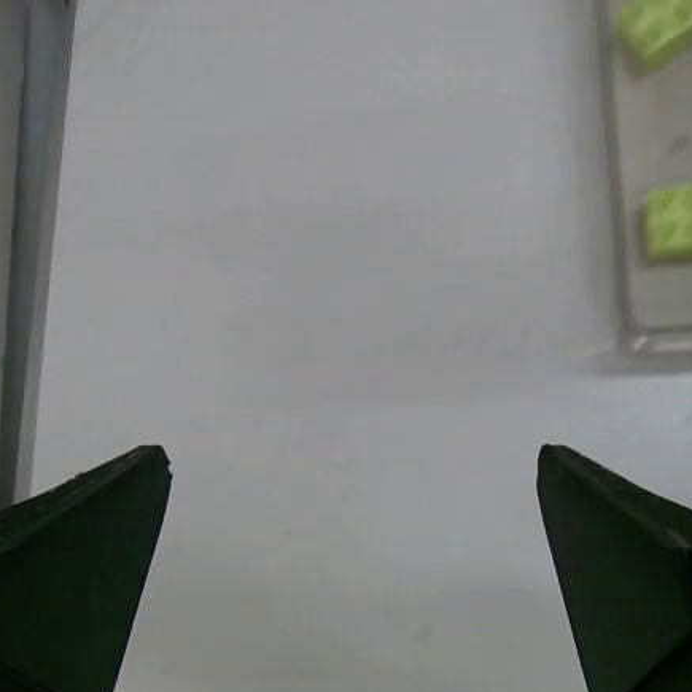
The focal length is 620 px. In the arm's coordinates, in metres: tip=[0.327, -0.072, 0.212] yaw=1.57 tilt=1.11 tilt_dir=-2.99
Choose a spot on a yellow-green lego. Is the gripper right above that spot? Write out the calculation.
Yellow-green lego: pixel (659, 31)
Spot straight below the gripper: (475, 489)
Gap right in the image ≈ 0.110 m
Gap up in the image ≈ 0.232 m
Image right, in the arm's axes = (cos(yaw), sin(yaw)) = (cos(1.57), sin(1.57)) = (0.001, 1.000)
Image up, in the arm's axes = (-sin(yaw), cos(yaw)) = (-1.000, 0.001)
Move = gap right * image right + gap up * image up = 0.110 * (0.001, 1.000) + 0.232 * (-1.000, 0.001) = (-0.232, 0.110) m
Target = tip + move = (0.327, -0.072) + (-0.232, 0.110) = (0.095, 0.038) m
Distance to move = sqrt((-0.232)^2 + 0.110^2) = 0.257 m
Lined up (within 0.02 m)? 0.257 >= 0.02, so no
